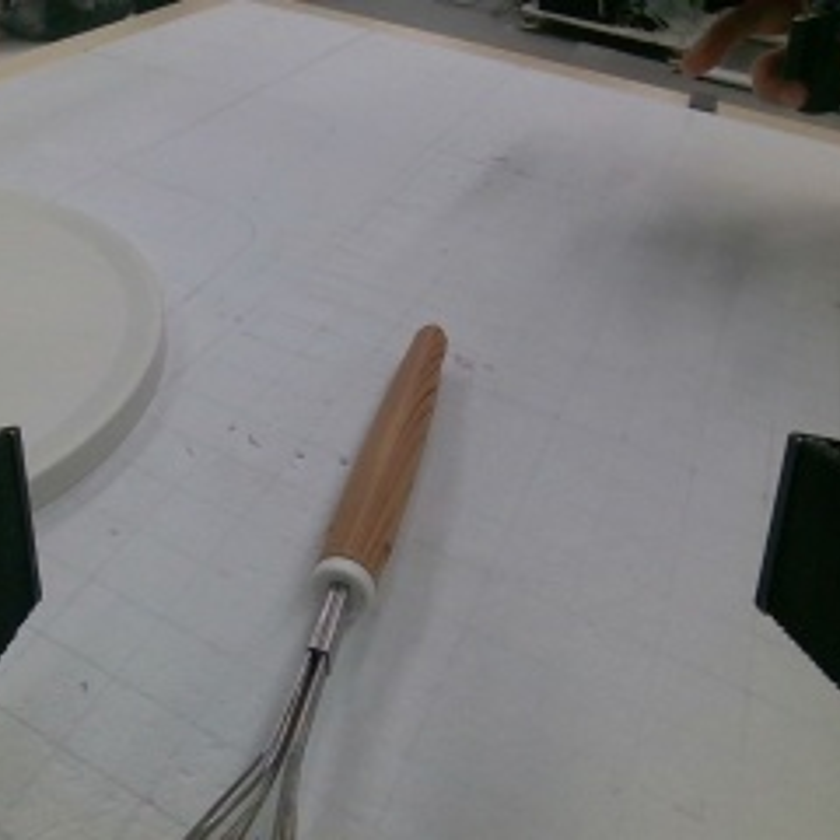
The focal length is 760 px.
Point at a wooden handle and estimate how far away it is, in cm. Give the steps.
Position in the image: (379, 481)
Edges: (366, 437), (419, 457)
Size in pixels = sqrt((419 - 366)^2 + (457 - 437)^2) = 57 px
Real size ≈ 1.7 cm
Distance from the camera = focal length * real size / size in pixels = 760 * 1.7 / 57 = 22.7 cm
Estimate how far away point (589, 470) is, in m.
0.258
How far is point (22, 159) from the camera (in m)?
0.391
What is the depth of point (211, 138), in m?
0.434
